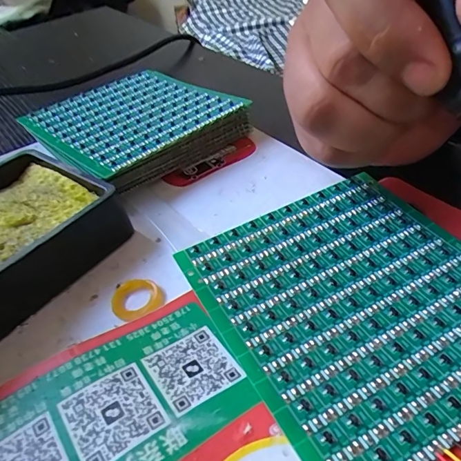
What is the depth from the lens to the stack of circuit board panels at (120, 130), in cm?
24.2
